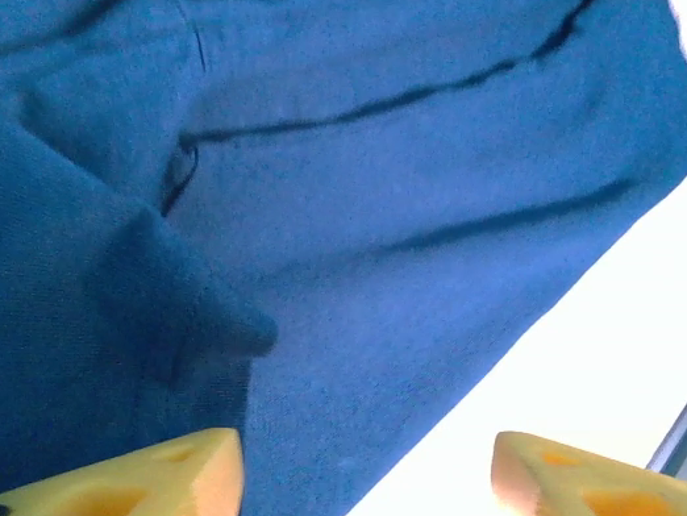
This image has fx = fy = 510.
In order to align with the cloth seen at column 398, row 153, should the arm translate left or right? Use a full sentence.

In this image, the cloth seen at column 398, row 153 sits on the gripper's right.

From the tips of the fingers, how far forward along the approach axis is the cloth seen at column 398, row 153 (millimetres)? Use a full sentence.

Along where the gripper points, the separation between its tips and the cloth seen at column 398, row 153 is 122 mm.

Q: Based on the wrist camera image, which vertical direction must the end effector shift to point directly at the cloth seen at column 398, row 153? Use a full sentence.

For the fingers to point right at the cloth seen at column 398, row 153, the wrist-cam view says move up.

